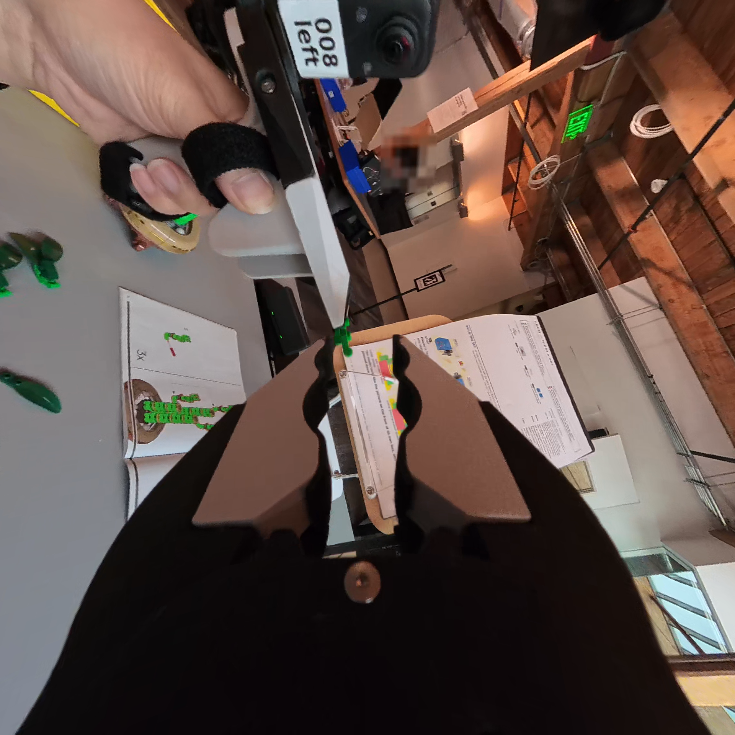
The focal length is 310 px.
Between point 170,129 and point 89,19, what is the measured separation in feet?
0.129

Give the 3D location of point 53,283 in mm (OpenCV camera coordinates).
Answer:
(-296, -79, 290)

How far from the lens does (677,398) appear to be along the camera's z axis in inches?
142.55

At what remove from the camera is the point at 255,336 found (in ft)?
1.855

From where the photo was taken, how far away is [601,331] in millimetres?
4005

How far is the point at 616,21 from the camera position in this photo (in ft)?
7.637

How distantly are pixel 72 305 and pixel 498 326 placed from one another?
59.6 cm

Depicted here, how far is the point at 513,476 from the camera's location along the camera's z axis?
72 millimetres

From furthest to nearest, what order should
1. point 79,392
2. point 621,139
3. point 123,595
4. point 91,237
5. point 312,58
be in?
point 621,139 → point 91,237 → point 79,392 → point 312,58 → point 123,595

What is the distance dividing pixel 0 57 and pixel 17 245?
218mm

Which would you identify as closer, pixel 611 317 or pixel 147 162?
pixel 147 162

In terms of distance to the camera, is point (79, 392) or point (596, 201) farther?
point (596, 201)

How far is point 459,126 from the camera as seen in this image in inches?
121.74

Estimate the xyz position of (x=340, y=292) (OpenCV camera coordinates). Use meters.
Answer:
(-0.013, -0.036, 0.148)

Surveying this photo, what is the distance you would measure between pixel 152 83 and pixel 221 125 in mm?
36

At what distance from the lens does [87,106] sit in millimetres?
145

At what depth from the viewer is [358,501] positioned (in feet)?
7.513
